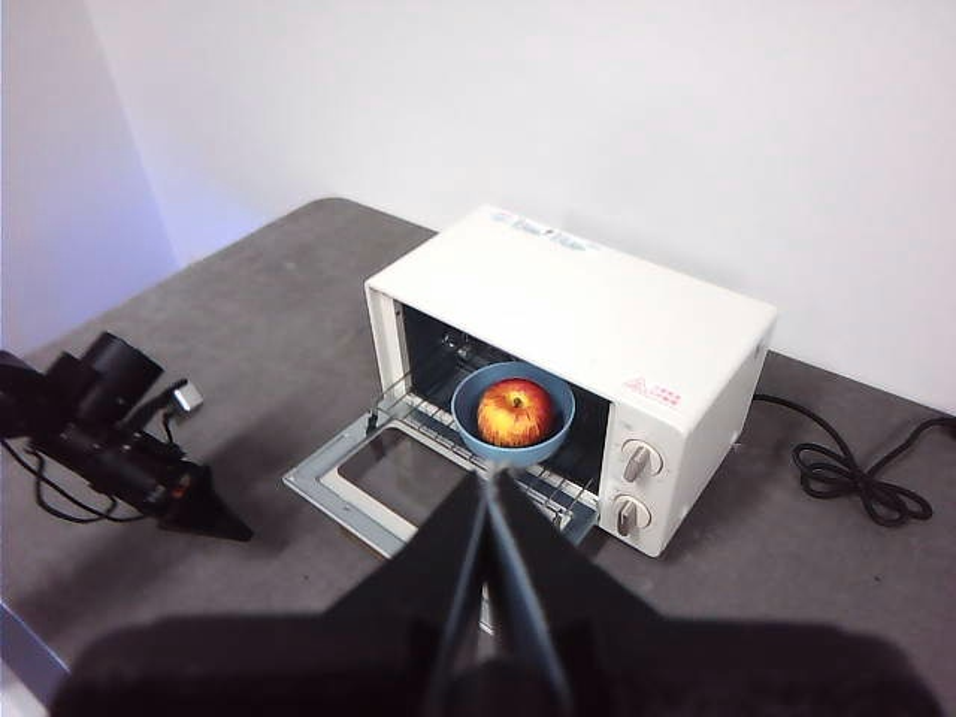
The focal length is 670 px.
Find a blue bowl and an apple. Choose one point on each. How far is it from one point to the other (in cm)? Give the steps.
Blue bowl: at (469, 392), depth ≈ 67.3 cm
Apple: at (516, 411), depth ≈ 62.9 cm
Gap across the image ≈ 4.7 cm
Depth gap = 67.3 - 62.9 = 4.4 cm
Distance = √(gap across the image² + depth gap²) = √(4.7² + 4.4²) = 6.4 cm
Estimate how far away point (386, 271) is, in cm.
70.5
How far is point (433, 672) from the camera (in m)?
0.072
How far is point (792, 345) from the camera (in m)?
0.901
